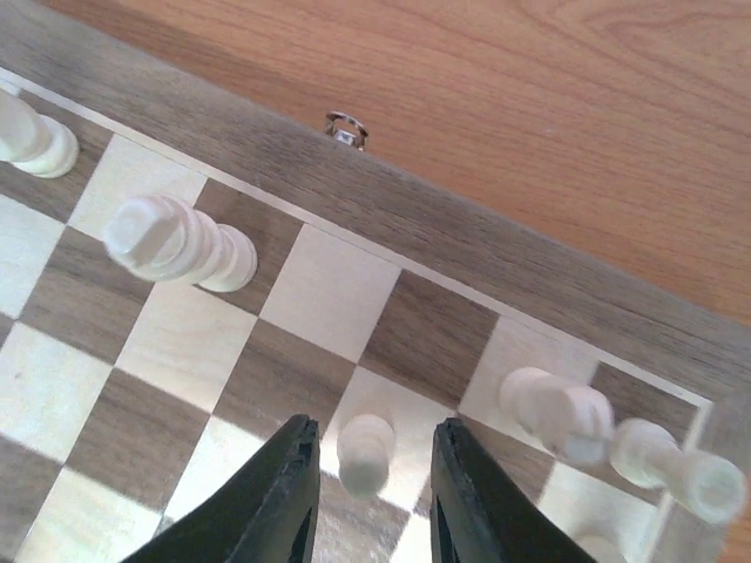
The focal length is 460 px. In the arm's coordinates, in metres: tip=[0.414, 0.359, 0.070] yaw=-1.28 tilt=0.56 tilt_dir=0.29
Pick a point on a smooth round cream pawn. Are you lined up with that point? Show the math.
Smooth round cream pawn: pixel (366, 439)
Spot straight below the gripper: (382, 406)
Offset right in the picture ~ -0.004 m
Offset up in the picture ~ -0.006 m
Picture right, in the arm's axes = (cos(yaw), sin(yaw)) = (cos(-1.28), sin(-1.28)) = (0.287, -0.958)
Picture up, in the arm's axes = (-sin(yaw), cos(yaw)) = (0.958, 0.287)
Move = offset right * picture right + offset up * picture up = -0.004 * (0.287, -0.958) + (-0.006) * (0.958, 0.287) = (-0.007, 0.002) m
Target = tip + move = (0.414, 0.359) + (-0.007, 0.002) = (0.407, 0.361) m
Length of the move = sqrt((-0.007)**2 + 0.002**2) = 0.007 m
Lined up (within 0.02 m)? 0.007 < 0.02, so yes
